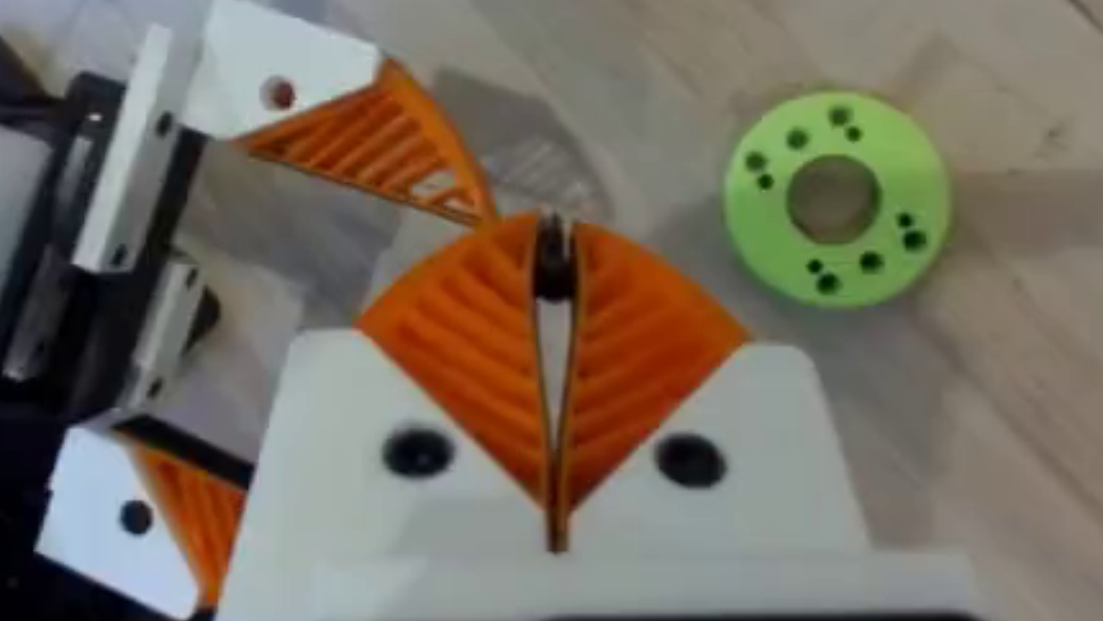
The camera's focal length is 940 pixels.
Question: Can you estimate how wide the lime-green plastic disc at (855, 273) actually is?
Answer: about 8.8 cm

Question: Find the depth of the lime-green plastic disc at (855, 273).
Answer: about 38.1 cm

